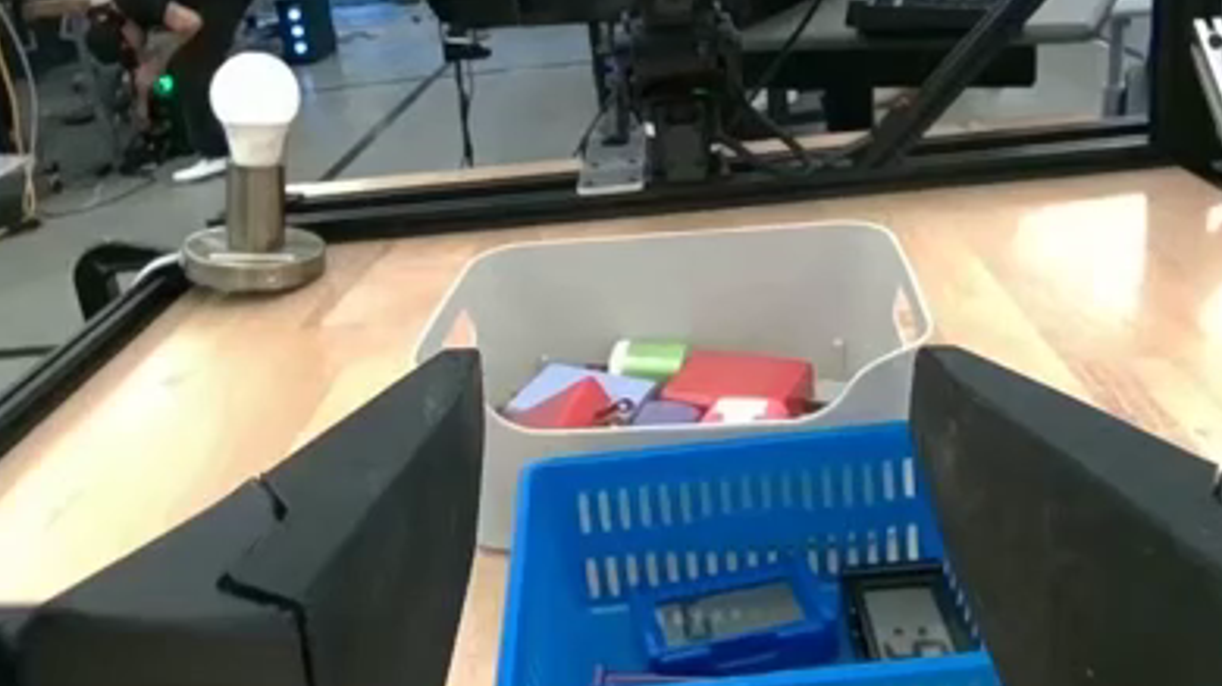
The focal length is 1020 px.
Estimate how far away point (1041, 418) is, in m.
0.084
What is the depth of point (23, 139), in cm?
412.3
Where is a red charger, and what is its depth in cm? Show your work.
Position in the image: (722, 371)
Edge pixels: (672, 379), (813, 384)
Apparent size = √((813 − 672)² + (384 − 379)²) = 141 px
True size ≈ 6.1 cm
Depth = focal length × true size ÷ apparent size = 1020 × 6.1 ÷ 141 = 44.1 cm
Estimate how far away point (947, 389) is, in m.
0.097
